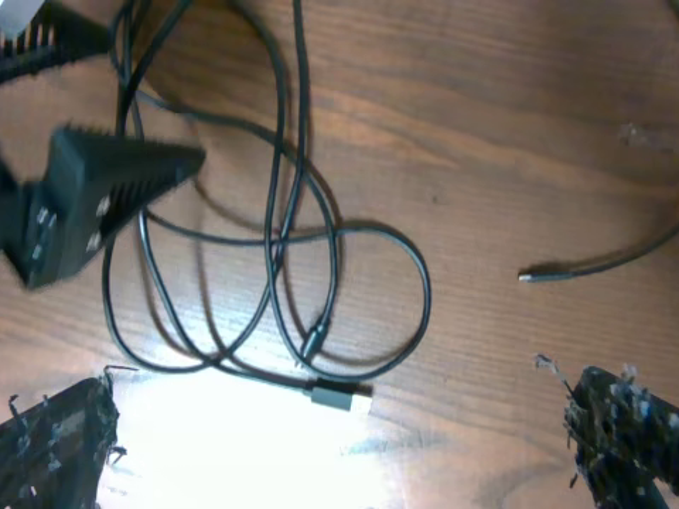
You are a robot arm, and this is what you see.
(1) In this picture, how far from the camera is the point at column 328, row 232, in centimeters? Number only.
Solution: 30.7
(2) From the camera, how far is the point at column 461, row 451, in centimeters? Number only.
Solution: 31.0
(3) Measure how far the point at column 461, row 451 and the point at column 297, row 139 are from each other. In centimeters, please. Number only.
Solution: 23.7
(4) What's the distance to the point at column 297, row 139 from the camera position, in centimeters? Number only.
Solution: 30.7
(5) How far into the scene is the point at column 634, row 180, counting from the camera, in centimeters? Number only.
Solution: 30.2
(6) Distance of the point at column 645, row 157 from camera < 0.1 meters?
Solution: No.
